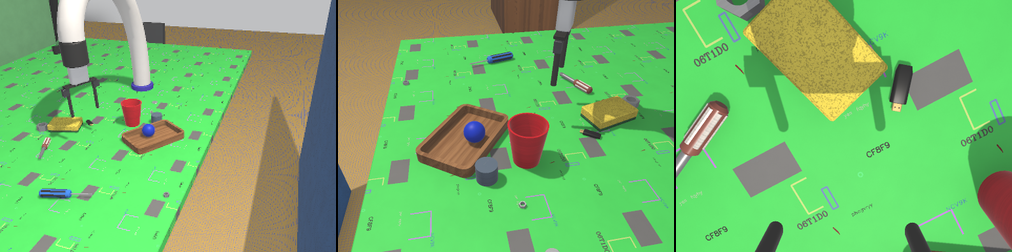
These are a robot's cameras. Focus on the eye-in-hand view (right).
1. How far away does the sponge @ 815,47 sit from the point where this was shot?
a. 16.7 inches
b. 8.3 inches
b. 8.3 inches
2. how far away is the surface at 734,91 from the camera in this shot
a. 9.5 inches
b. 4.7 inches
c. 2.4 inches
a. 9.5 inches
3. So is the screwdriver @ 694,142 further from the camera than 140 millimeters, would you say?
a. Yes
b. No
a. Yes
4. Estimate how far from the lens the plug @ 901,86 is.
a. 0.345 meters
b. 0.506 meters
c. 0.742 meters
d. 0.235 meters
d. 0.235 meters
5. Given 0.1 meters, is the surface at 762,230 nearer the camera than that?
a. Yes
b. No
b. No
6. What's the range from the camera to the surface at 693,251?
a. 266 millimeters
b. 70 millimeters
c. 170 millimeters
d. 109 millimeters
a. 266 millimeters
